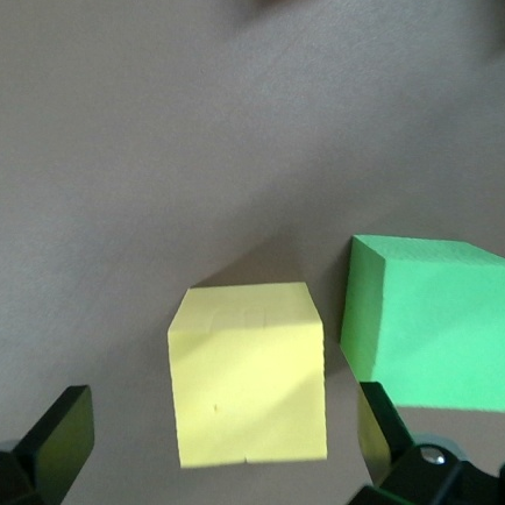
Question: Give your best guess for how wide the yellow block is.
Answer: 0.062 meters

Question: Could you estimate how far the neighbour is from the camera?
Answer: 0.180 meters

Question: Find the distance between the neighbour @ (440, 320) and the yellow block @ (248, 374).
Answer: 0.080 meters

